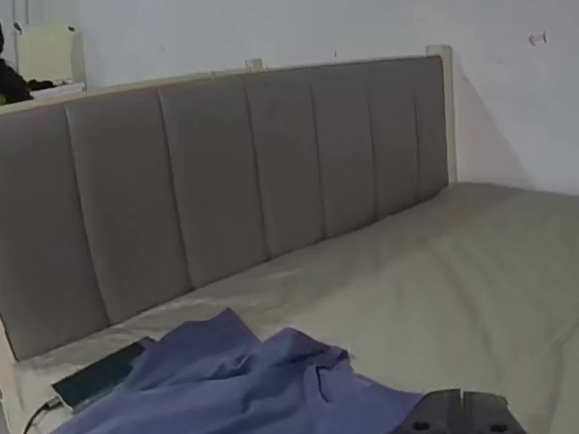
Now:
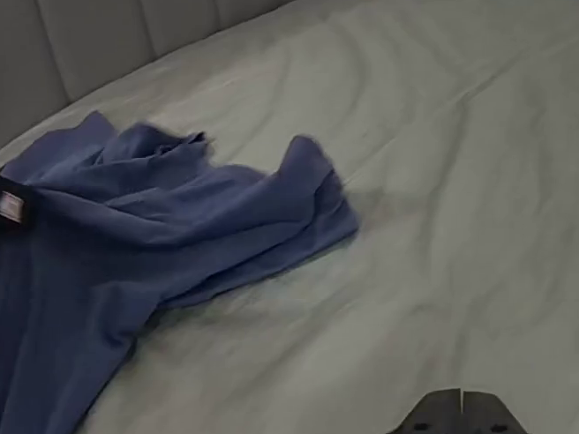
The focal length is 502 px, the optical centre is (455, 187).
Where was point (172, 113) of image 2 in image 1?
[303, 324]
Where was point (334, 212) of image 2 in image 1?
out of view
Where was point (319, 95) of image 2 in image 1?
[434, 329]
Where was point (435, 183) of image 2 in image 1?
[542, 419]
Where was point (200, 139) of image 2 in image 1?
[345, 355]
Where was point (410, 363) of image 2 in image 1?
out of view
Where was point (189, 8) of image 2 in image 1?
[301, 216]
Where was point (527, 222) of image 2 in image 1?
out of view
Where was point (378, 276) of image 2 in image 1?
out of view
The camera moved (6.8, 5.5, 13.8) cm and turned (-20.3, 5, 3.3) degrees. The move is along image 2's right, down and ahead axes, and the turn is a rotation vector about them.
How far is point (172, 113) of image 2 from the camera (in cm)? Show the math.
In image 1: (303, 324)
Lens distortion: too large to triangulate
Estimated depth ≈ 53.4 cm
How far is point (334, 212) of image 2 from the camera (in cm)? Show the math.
In image 1: out of view, so can't triangulate
Estimated depth ≈ 35.2 cm
